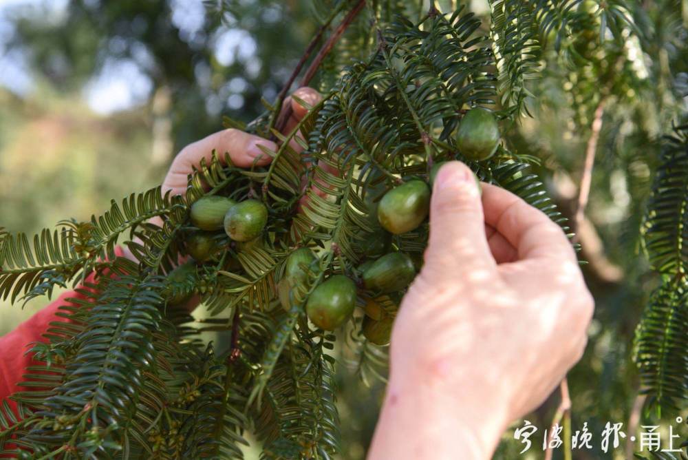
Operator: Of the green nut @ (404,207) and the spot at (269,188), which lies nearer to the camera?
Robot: I'd say the green nut @ (404,207).
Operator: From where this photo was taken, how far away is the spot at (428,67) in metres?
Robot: Maybe 0.392 metres.
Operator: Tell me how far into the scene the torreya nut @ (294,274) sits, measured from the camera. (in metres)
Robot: Maybe 0.377 metres.
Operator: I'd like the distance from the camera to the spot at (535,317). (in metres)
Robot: Roughly 0.332 metres.
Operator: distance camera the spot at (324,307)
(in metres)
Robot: Around 0.351 metres.
